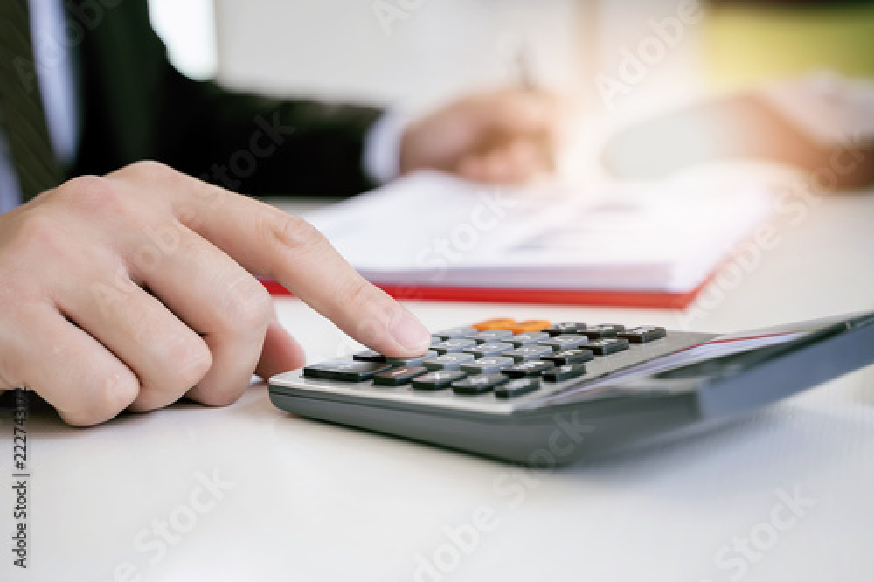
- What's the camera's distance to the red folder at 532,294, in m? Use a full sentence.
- Seen from the camera, the red folder at 532,294 lies at a depth of 0.677 m.
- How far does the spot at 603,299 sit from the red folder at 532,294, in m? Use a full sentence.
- The distance of the red folder at 532,294 from the spot at 603,299 is about 0.038 m.
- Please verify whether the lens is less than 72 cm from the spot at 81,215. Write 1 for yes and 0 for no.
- 1
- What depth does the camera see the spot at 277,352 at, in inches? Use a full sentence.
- Along the camera's viewing axis, the spot at 277,352 is 21.8 in out.
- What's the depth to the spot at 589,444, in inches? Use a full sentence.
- The depth of the spot at 589,444 is 17.0 in.
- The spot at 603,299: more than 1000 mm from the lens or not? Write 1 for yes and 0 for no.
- 0
